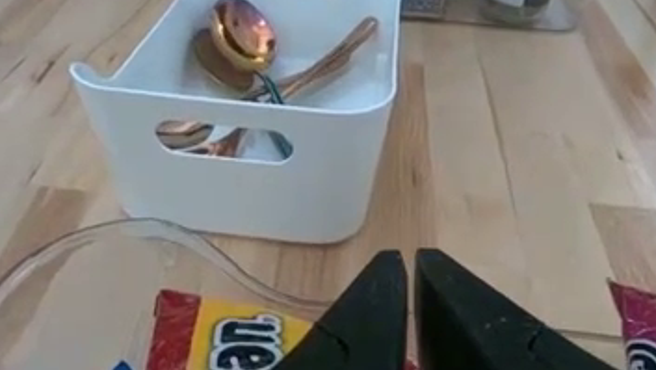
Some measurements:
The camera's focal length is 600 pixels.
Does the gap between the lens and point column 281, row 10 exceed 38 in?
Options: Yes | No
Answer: No
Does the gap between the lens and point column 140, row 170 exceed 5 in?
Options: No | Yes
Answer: Yes
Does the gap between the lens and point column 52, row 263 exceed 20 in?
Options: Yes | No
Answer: No
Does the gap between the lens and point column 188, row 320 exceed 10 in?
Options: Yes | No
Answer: No
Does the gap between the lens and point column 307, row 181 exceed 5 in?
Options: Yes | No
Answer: Yes
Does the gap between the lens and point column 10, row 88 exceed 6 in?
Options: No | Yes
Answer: Yes
